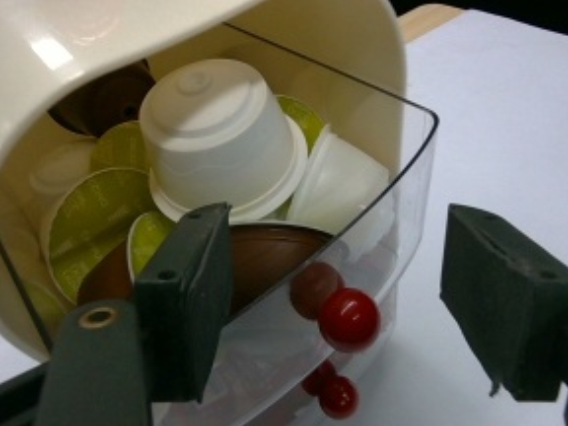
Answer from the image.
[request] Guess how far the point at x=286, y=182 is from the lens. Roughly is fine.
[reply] ~6 in
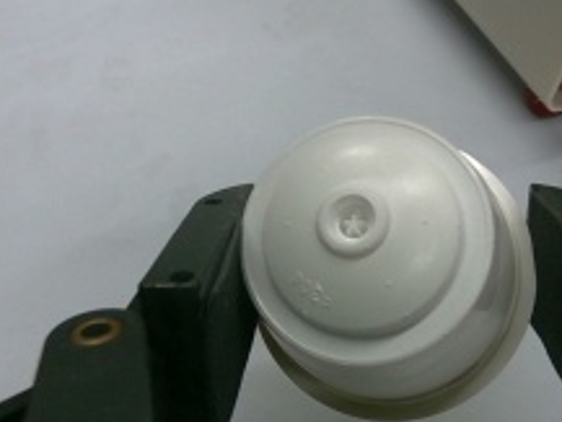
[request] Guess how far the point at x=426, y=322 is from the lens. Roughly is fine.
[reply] ~3 in
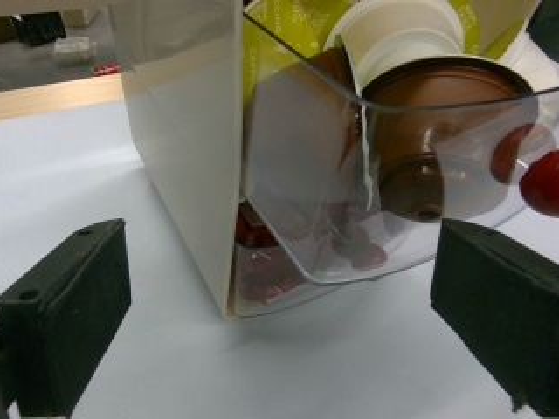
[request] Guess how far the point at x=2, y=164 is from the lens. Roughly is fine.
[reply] ~11 in
